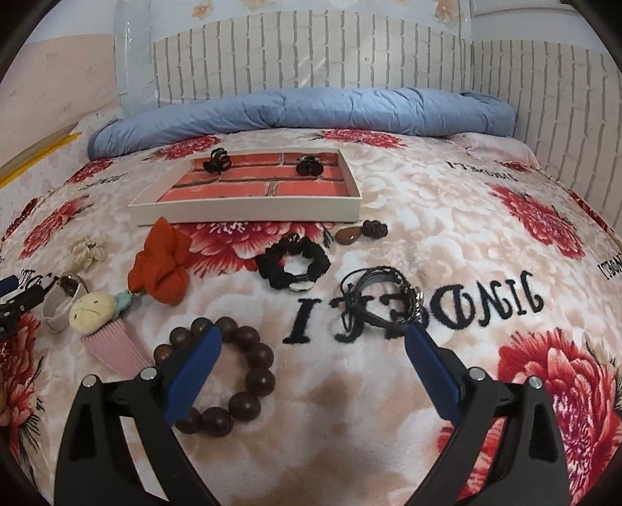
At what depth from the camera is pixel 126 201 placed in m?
0.363

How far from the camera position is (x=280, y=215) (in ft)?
0.943

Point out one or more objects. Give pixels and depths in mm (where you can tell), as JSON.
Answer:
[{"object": "brown bead bracelet", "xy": [252, 375]}, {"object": "brown teardrop pendant", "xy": [348, 236], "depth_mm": 272}, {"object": "red scrunchie", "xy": [163, 265], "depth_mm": 160}, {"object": "black scrunchie", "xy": [294, 263], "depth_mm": 238}, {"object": "rolled blue quilt", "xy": [303, 111], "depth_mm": 735}, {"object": "black cord bracelet", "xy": [383, 302]}]

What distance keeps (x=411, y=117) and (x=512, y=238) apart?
2.153ft

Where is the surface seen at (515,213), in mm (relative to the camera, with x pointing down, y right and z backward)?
(-81, 389, -330)

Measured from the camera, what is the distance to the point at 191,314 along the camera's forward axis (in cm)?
18.3

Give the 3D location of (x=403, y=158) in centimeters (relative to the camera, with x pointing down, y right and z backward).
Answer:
(-22.6, 21.3, -50.0)

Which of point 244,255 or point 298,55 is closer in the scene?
point 244,255

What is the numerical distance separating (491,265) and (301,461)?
269mm

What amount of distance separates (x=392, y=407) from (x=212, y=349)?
0.112 metres

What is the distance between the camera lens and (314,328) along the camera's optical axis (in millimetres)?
178

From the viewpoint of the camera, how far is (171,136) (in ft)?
2.412

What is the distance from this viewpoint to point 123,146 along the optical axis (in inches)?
28.91

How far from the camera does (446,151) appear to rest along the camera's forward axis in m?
0.629

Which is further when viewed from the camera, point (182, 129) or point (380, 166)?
point (182, 129)

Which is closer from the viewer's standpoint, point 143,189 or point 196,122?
point 143,189

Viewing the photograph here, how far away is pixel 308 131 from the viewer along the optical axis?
72.8cm

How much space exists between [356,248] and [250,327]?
0.146 meters
